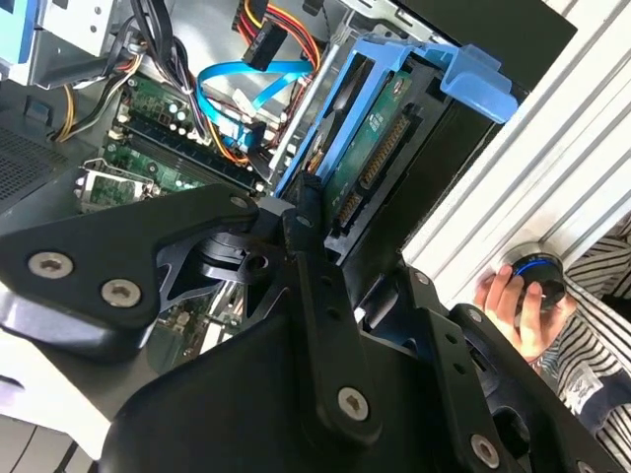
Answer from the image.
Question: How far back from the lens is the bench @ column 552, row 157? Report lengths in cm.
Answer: Somewhere near 41.2 centimeters.

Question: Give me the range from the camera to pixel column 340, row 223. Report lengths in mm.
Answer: I'd estimate 128 millimeters.

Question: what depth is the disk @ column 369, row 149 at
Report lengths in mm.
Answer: Roughly 125 millimeters.

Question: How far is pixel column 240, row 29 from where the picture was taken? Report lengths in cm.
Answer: 21.4 centimeters.

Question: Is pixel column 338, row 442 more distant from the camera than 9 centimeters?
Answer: No.

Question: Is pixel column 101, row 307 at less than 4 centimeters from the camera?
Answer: No.

